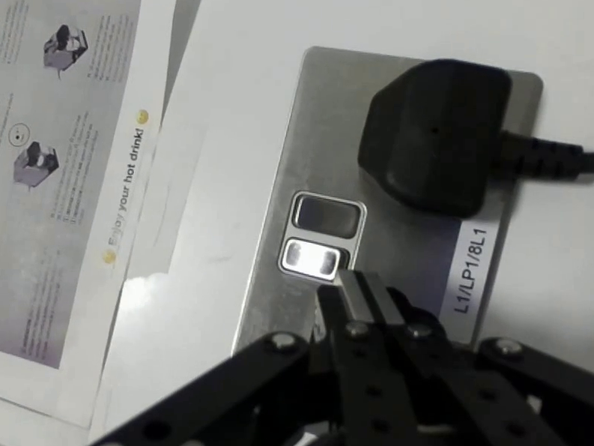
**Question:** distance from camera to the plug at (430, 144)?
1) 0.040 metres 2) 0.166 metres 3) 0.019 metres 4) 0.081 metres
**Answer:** 2) 0.166 metres

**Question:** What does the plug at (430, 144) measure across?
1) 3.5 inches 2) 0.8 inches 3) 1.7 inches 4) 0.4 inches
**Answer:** 3) 1.7 inches

